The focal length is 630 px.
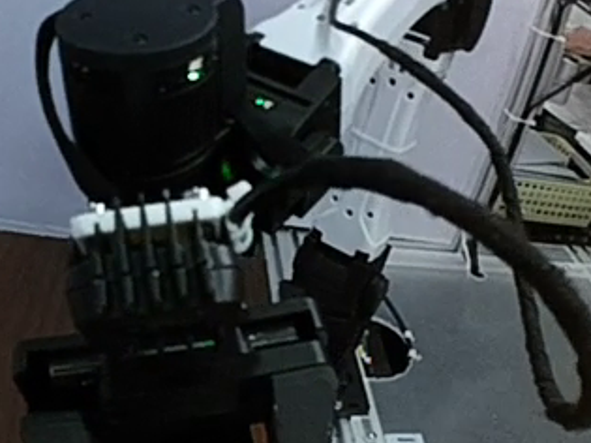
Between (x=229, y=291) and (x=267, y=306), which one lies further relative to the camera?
(x=267, y=306)

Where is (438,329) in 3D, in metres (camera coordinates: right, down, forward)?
(0.169, 0.128, 0.732)

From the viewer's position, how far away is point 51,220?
778mm

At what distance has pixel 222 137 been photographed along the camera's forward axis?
0.794ft

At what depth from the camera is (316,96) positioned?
0.295m

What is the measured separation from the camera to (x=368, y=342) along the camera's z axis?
2.260 ft

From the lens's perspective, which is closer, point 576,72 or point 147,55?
point 147,55

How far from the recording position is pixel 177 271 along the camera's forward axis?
12.1cm

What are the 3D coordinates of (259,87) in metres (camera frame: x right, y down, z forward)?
(-0.017, -0.065, 0.301)

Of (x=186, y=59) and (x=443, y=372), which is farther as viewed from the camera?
(x=443, y=372)

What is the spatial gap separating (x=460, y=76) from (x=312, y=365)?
63.2cm

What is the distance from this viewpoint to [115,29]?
0.645 feet

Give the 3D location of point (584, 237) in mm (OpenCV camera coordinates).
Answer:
(494, 33, 1006)

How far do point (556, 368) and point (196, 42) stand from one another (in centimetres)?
66.1

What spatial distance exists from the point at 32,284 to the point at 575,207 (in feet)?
2.805

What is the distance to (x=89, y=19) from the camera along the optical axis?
200 millimetres

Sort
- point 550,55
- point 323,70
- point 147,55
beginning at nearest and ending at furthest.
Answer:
point 147,55
point 323,70
point 550,55

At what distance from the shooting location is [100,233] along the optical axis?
122 mm

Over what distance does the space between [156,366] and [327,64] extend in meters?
0.189

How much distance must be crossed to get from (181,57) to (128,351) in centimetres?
9.3

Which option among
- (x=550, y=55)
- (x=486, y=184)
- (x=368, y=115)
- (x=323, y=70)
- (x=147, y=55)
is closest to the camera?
(x=147, y=55)

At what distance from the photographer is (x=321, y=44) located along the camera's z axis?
0.323 m

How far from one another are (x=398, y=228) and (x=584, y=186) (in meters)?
0.384
